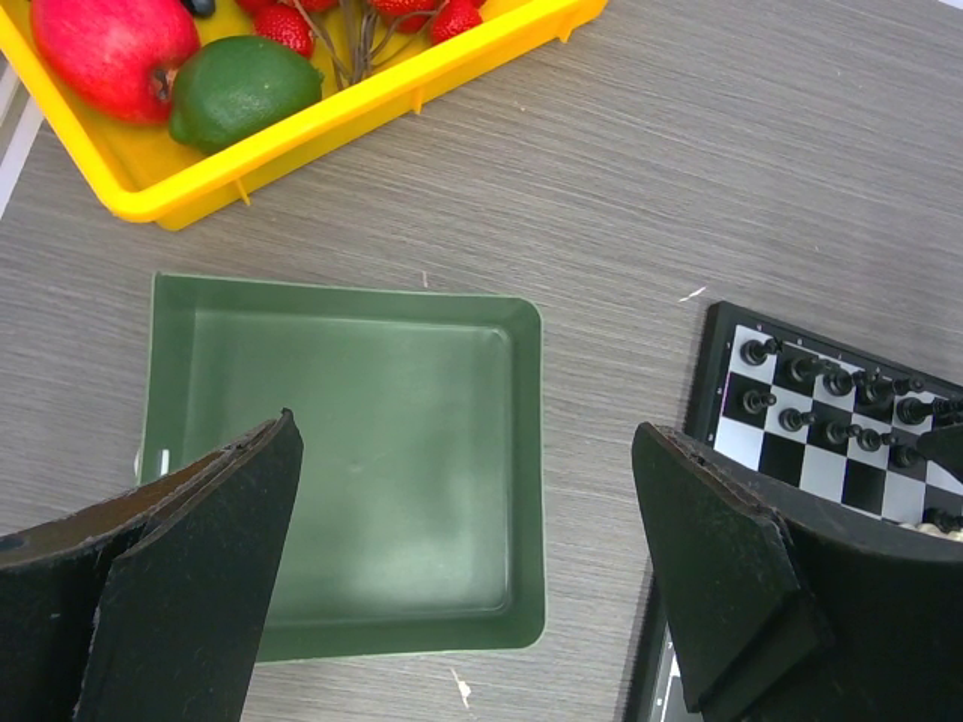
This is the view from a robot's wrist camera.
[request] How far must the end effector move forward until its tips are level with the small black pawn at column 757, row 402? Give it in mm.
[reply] 142 mm.
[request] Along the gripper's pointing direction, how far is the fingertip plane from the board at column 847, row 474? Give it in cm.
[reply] 10.8 cm.
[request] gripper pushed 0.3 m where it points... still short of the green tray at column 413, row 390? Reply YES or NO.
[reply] NO.
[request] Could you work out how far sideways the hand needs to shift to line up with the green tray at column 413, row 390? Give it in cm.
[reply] Left 3.8 cm.
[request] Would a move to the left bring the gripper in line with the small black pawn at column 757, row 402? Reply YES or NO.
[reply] NO.
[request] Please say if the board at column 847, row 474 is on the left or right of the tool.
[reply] Right.
